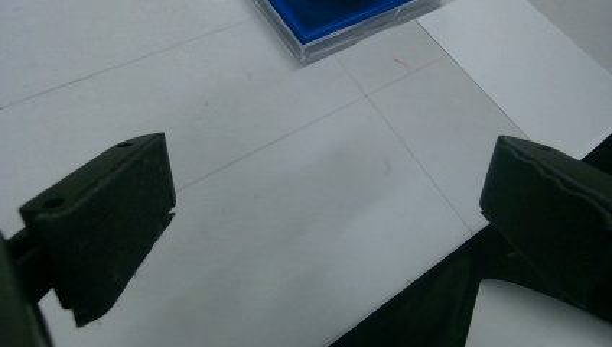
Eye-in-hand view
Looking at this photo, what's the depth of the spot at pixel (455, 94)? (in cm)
The spot at pixel (455, 94) sits about 21.5 centimeters away.
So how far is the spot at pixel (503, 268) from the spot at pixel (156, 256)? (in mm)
That's roughly 185 millimeters.
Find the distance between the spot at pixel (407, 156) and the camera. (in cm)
Somewhere near 19.3 centimeters.
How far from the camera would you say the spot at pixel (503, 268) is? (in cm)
That's 17.2 centimeters.
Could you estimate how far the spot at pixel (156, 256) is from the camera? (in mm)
The camera is 155 millimeters from the spot at pixel (156, 256).
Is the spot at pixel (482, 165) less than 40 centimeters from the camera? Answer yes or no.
yes
